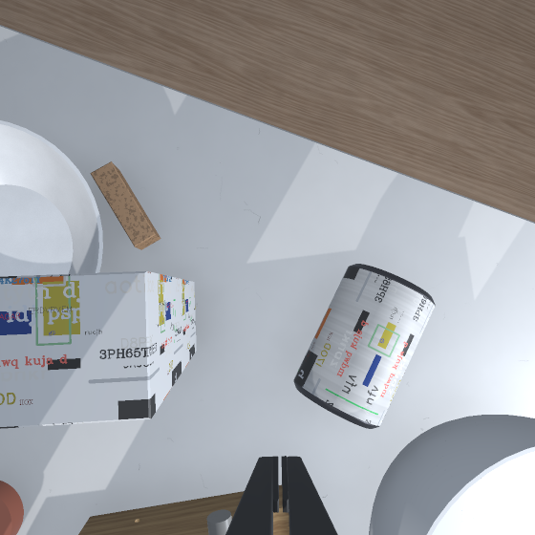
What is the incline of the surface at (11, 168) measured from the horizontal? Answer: 45 degrees
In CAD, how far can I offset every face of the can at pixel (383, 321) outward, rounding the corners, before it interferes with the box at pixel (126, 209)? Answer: 151 millimeters
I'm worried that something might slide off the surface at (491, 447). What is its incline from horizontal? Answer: 89 degrees
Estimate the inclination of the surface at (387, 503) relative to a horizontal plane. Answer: 82 degrees
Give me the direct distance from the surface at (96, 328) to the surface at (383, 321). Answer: 207 millimeters
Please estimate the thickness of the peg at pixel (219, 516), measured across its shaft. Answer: 17 millimeters
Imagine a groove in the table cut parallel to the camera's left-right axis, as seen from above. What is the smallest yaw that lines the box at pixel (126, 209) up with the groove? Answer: 59 degrees
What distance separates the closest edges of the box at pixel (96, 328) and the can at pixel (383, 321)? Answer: 82 millimeters
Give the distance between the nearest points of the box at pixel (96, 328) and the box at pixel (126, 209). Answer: 29 millimeters
